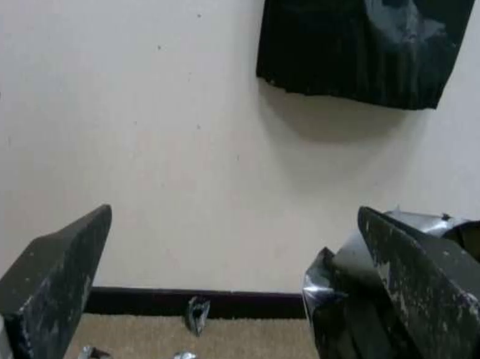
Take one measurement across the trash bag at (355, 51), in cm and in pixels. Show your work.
Physical size ≈ 30.6 cm
Endpoints: (258, 51), (458, 51)
Size in pixels = 458 − 258 = 200 px
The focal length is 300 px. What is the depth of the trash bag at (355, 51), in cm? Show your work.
Distance from the camera = focal length × physical size ÷ size in pixels = 300 × 30.6 ÷ 200 = 45.9 cm
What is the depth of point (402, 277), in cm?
9.8
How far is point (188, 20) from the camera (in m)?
0.470
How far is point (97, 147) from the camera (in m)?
0.539
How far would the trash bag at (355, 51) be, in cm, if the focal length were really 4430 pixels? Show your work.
Distance from the camera = focal length × physical size ÷ size in pixels = 4430 × 30.6 ÷ 200 = 677.8 cm
